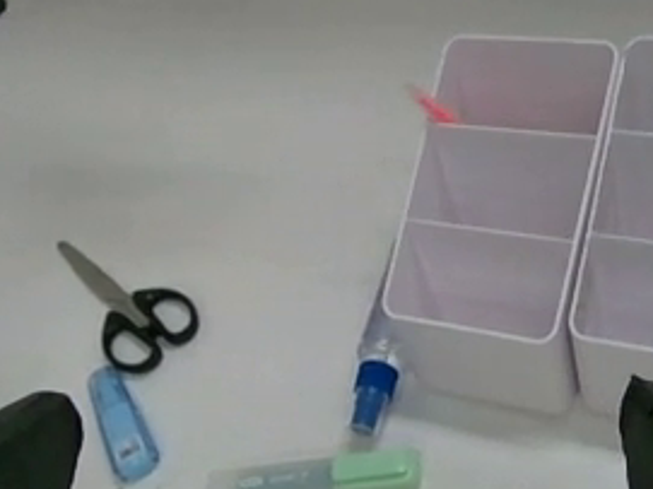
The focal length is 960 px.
> The point at [444, 295] or the point at [184, 299], farther from camera?
The point at [184, 299]
> Depth check: which is nearer the camera, the point at [275, 107] or the point at [83, 1]?
The point at [275, 107]
> By how much does the camera's distance to the point at [153, 372] exceed its distance to the point at [649, 169]?
12.6 cm
> Guess how far the point at [427, 133] is from the lens.
50.9 cm
> From the point at [427, 133], how far is the point at [649, 169]?
11.6 cm
